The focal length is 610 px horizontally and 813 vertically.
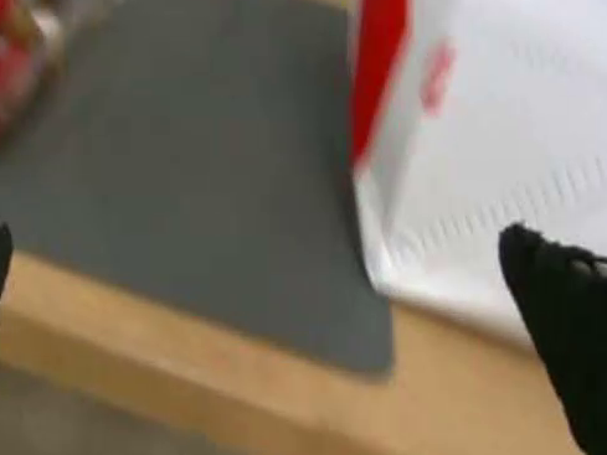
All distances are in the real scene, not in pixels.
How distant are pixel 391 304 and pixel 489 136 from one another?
7.3 centimetres

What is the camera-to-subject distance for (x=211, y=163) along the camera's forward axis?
1.126ft

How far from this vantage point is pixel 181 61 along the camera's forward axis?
1.392ft

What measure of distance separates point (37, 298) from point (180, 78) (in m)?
0.20

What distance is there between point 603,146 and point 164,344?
18.6 centimetres

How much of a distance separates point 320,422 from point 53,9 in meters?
0.31

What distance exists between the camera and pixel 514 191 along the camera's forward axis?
0.27 m

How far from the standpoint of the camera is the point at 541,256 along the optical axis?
0.401 feet

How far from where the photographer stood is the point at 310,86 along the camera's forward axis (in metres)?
0.46

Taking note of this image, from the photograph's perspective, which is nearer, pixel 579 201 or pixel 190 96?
pixel 579 201

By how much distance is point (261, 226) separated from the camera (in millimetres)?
315

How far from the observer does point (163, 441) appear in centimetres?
112.0

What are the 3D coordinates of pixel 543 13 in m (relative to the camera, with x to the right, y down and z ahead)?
(0.091, -0.062, 0.250)

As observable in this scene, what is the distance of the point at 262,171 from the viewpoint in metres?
0.35

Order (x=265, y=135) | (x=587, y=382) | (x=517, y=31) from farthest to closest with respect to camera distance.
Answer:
(x=265, y=135) → (x=517, y=31) → (x=587, y=382)

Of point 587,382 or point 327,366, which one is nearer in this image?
point 587,382

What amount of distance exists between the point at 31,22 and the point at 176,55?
127mm

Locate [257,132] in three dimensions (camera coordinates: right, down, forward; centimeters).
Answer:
(-3.1, -4.6, 38.7)

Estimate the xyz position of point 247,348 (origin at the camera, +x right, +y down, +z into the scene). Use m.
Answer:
(-0.024, 0.038, 0.250)

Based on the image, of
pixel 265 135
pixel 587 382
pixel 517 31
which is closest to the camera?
pixel 587 382

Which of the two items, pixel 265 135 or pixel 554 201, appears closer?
pixel 554 201

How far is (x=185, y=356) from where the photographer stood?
23.8 cm

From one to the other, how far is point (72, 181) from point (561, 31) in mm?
222
